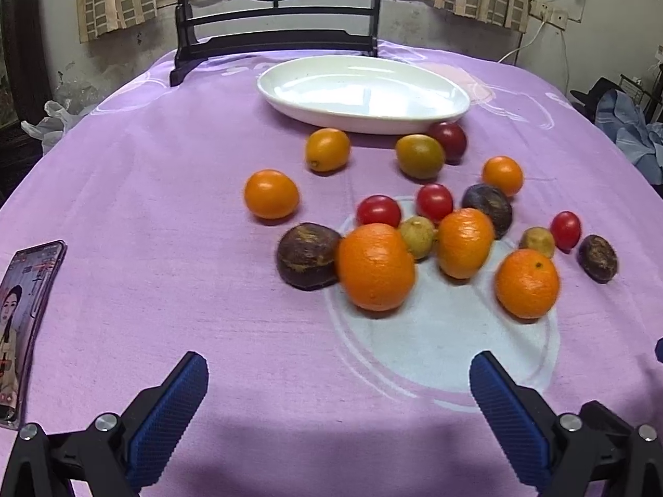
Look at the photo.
[request] I'd like to know the width of the tangerine @ (375,265). Roughly is fine. Don't use digits.
[reply] thirty-seven millimetres
[request] distance from the tangerine @ (375,265) to the white plate @ (358,94)? Roughly is fine. Don't use digits.
[reply] three hundred thirteen millimetres
[request] Need depth of the tangerine @ (375,265) from the camera. Roughly is fine. Don't use digits.
[reply] one hundred fifty-two millimetres
[request] How far off is the white plate @ (358,94) from whoever took this picture? Roughly is fine. Don't use digits.
[reply] three hundred seventy-two millimetres
